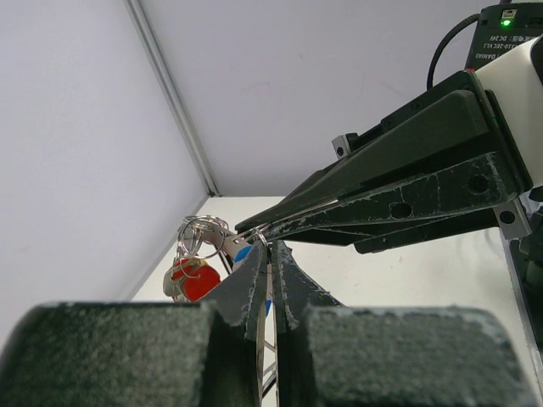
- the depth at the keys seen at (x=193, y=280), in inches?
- Approx. 7.7in
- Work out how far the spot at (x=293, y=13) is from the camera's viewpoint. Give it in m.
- Approx. 0.636m
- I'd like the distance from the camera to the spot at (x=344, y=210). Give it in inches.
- Approx. 6.4in
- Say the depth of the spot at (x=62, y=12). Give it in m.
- Approx. 0.598m
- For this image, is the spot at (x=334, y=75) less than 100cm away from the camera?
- Yes
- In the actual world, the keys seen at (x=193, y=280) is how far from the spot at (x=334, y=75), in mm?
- Approx. 605mm
